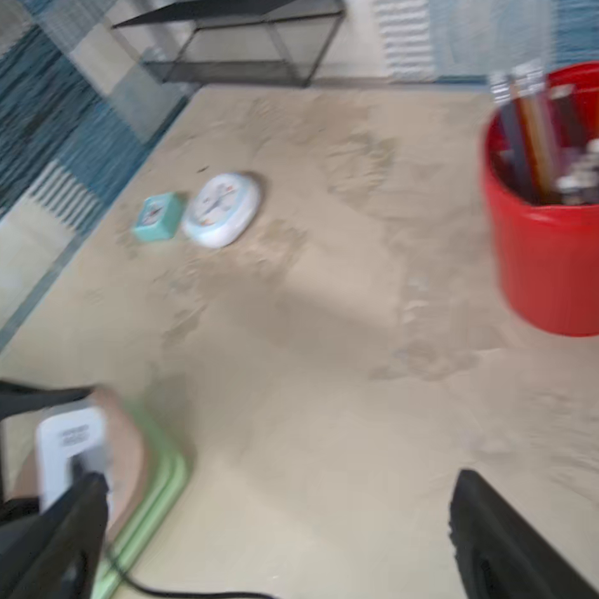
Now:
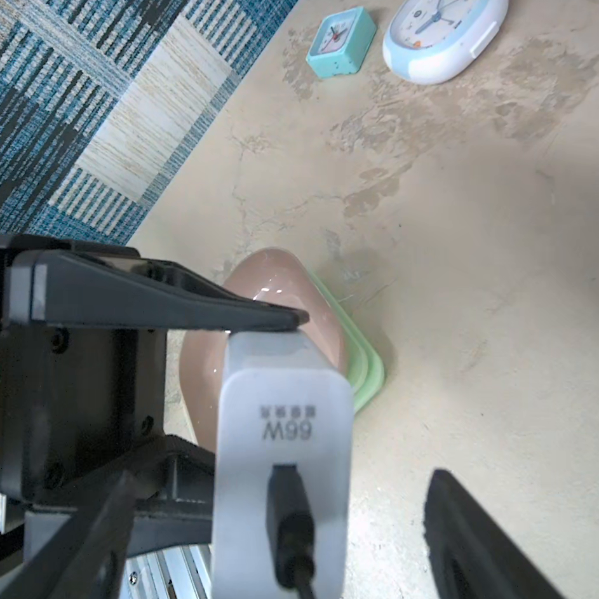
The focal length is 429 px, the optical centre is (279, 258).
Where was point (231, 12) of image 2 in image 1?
[73, 189]
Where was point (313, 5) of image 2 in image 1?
[141, 185]
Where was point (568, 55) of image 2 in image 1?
[293, 229]
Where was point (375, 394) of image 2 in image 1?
[179, 491]
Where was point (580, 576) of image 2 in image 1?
[307, 579]
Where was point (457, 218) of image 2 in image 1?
[234, 341]
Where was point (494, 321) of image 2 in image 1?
[257, 411]
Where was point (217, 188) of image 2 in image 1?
[58, 337]
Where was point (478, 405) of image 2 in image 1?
[249, 476]
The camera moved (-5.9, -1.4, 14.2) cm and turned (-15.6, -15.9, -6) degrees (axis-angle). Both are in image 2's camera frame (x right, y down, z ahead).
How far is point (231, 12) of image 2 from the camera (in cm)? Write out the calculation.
Match in image 1: (73, 189)
Lens distortion: small, but non-square pixels can throw off triangulation
Depth by eye ≈ 63.9 cm
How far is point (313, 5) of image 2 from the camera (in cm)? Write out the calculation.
Match in image 1: (141, 185)
Lens distortion: small, but non-square pixels can throw off triangulation
Depth by eye ≈ 59.0 cm
